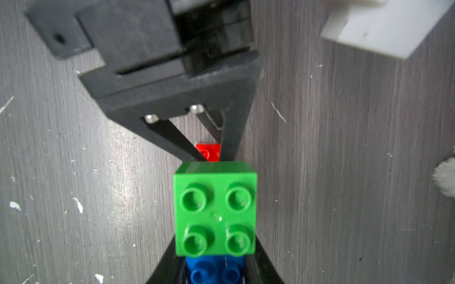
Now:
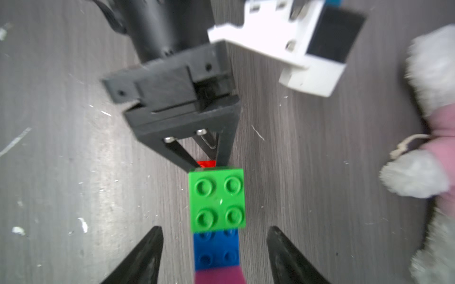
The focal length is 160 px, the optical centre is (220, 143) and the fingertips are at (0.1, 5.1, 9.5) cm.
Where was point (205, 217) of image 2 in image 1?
[196, 238]
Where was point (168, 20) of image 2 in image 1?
out of view
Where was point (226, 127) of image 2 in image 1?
[234, 103]
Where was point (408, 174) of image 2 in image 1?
out of view
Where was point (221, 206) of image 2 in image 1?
[221, 224]
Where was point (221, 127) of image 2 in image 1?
[227, 102]
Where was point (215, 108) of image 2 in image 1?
[217, 70]
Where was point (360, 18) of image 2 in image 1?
out of view
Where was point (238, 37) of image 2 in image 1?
out of view
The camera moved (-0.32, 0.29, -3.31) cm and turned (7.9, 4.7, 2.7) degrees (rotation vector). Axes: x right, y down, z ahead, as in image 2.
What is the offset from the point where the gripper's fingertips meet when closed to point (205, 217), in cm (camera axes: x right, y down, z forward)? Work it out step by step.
In image 1: (196, 238)
Lens distortion: small
Without the rotation = (196, 238) rotated by (-7.9, -4.7, -2.7) degrees = (185, 274)
Parallax in y = 274 - 217 = 57 px
Pixels from centre = 274 - 143 = 131 px
Depth = (focal length * move down - pixels from centre * move ahead) / parallax = (160 * 0.29 - 131 * (-3.31)) / 57 = (46.4 - (-433.61)) / 57 = 480.01 / 57 = 8.4 cm
Right of the camera ~ -0.8 cm
Down from the camera ~ 3.7 cm
Offset = (right, down, depth) - fingertips = (-0.8, 3.7, 8.4) - (0.1, 5.1, 9.5) = (-0.9, -1.4, -1.1) cm
If I closed now, would that point be between the fingertips? maybe
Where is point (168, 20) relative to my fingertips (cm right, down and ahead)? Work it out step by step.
In image 1: out of view, so can't triangulate
Depth by eye ~ 8.7 cm
Right of the camera ~ -2.8 cm
Down from the camera ~ -6.3 cm
Offset = (right, down, depth) - fingertips = (-2.8, -6.3, 8.7) - (0.1, 5.1, 9.5) = (-2.9, -11.4, -0.8) cm
If I closed now, would that point be between the fingertips? no
